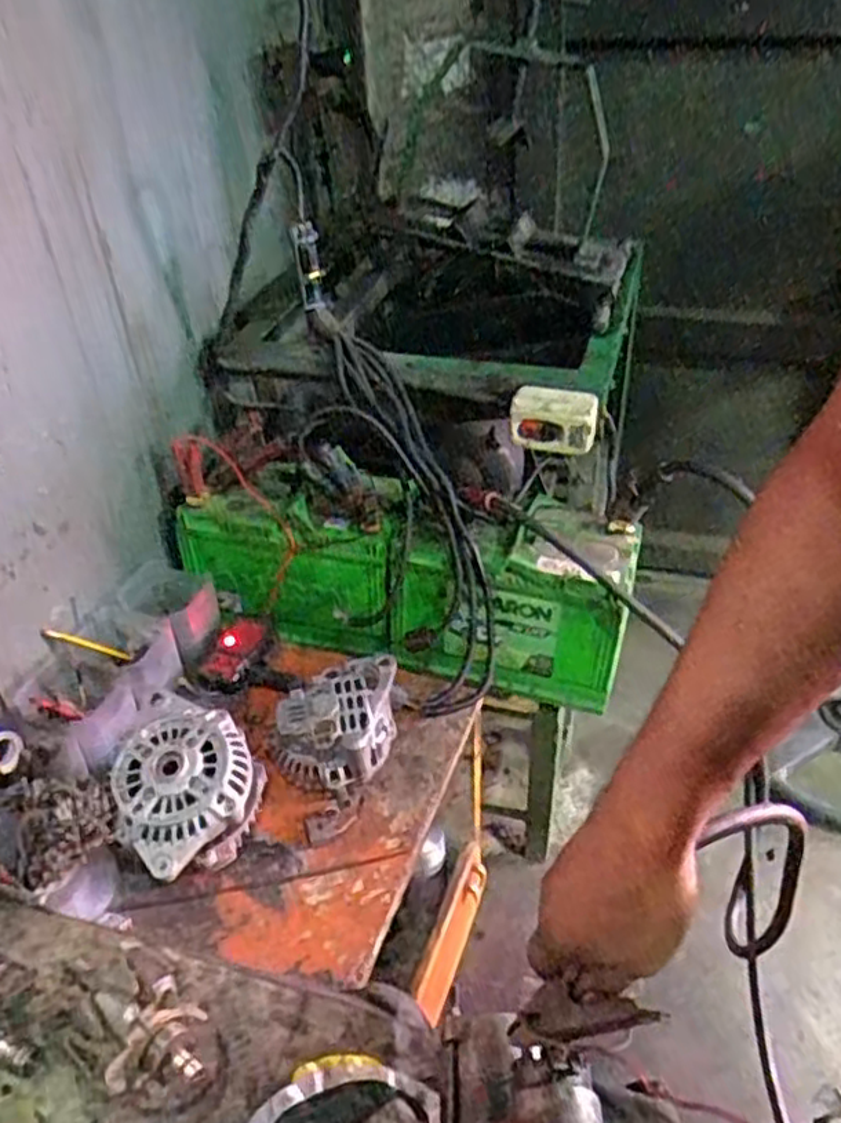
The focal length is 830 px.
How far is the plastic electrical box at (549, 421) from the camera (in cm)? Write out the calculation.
Endpoints: (509, 420), (598, 420)
True size: about 11.1 cm
Size in the image = 598 - 509 = 89 px
Depth = focal length * true size / size in the image = 830 * 11.1 / 89 = 103.5 cm
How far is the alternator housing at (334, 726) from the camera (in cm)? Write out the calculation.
Endpoints: (343, 663), (343, 798)
True size: about 15.6 cm
Size in the image = 798 - 663 = 135 px
Depth = focal length * true size / size in the image = 830 * 15.6 / 135 = 95.9 cm
